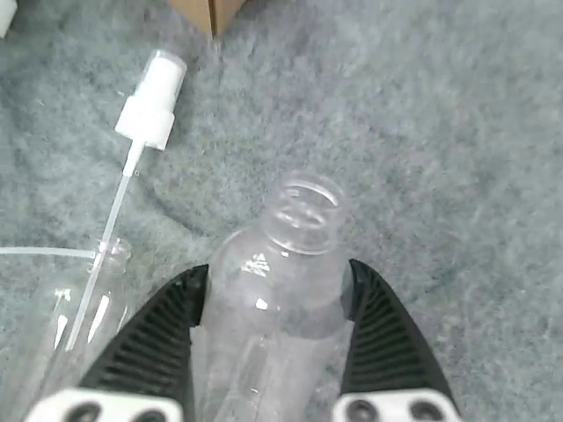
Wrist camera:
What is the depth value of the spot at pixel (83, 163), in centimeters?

Depth: 19.8 cm.

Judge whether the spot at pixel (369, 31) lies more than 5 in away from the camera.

Yes

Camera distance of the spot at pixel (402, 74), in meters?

0.229 m or so.

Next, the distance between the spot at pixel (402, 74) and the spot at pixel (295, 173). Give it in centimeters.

About 8.6 cm, straight-line.

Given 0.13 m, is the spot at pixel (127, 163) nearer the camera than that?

No

